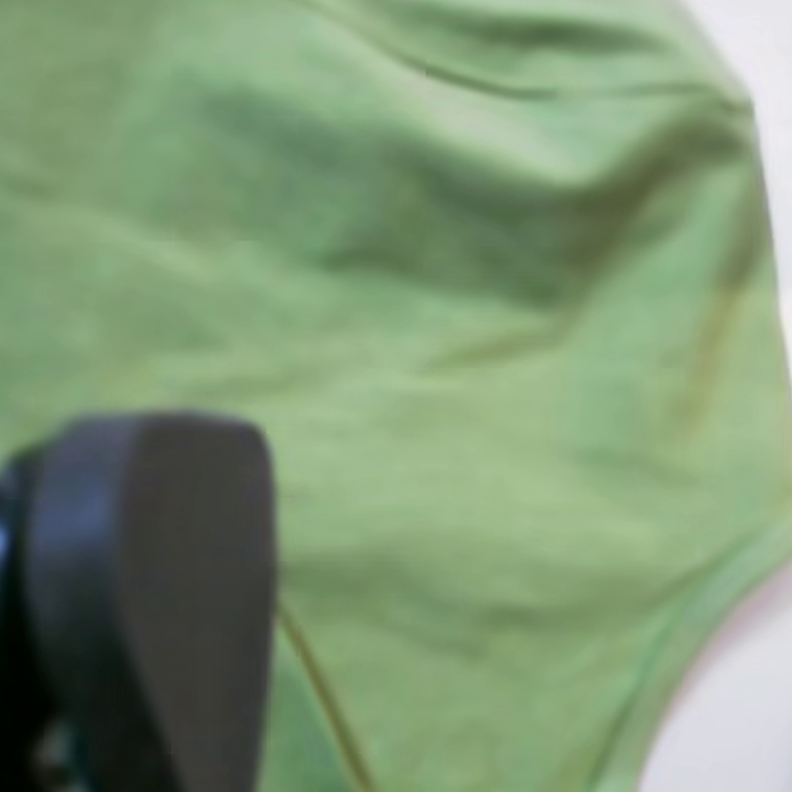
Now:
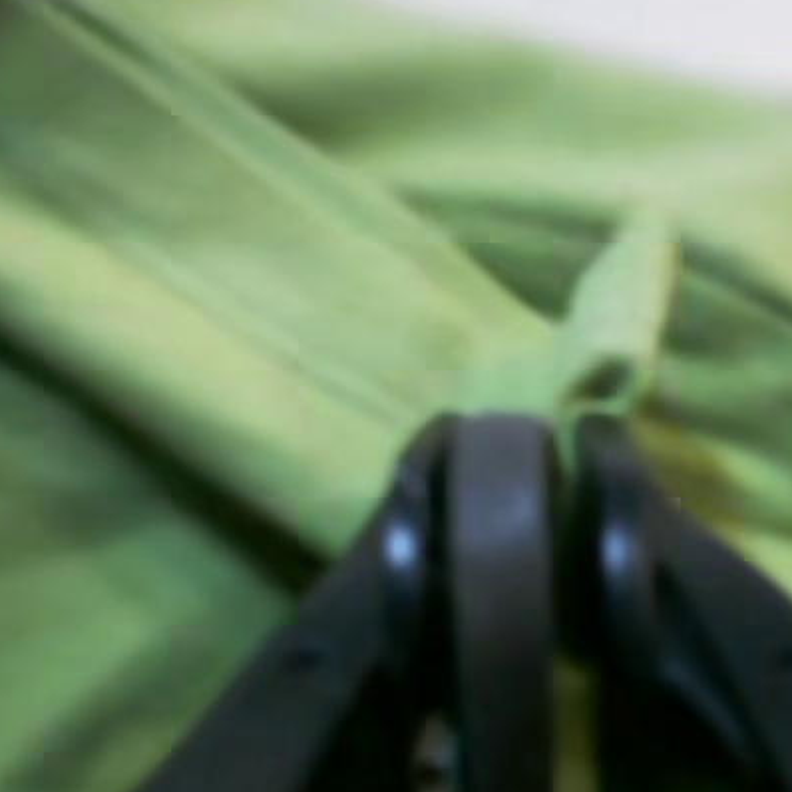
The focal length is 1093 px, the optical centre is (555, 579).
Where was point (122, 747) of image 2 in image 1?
hidden
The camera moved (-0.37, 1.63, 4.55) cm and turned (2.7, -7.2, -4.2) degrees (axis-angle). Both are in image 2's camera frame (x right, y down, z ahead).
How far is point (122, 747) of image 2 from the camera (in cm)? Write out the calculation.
Same point in image 1: hidden, so can't triangulate
Depth ≈ 14.0 cm
